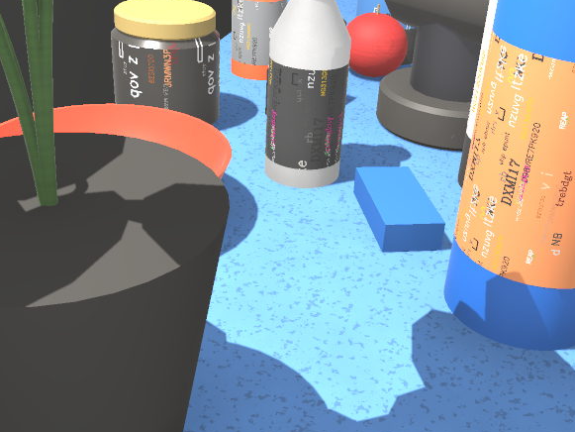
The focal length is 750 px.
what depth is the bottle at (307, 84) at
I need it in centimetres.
50.6 centimetres, roughly.
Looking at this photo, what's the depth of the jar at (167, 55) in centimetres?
Depth: 57.2 centimetres.
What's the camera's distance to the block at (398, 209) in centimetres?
Depth: 47.8 centimetres.
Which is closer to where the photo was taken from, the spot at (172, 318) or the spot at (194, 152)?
I'd say the spot at (172, 318).
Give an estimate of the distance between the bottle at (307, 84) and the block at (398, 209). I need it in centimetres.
My estimate is 10.6 centimetres.
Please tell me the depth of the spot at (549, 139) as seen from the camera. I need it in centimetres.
Roughly 33.8 centimetres from the viewpoint.
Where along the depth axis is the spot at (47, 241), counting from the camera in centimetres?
I'd estimate 24.7 centimetres.
